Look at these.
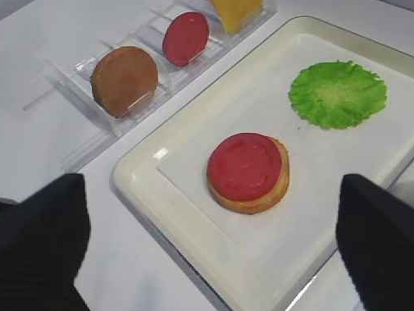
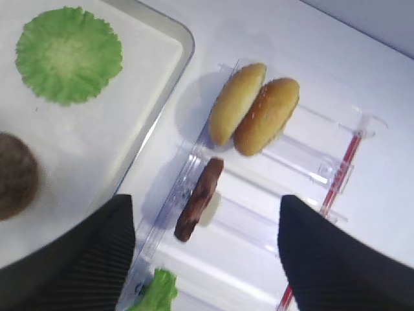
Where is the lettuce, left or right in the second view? left
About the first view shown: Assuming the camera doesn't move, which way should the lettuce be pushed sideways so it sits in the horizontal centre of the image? left
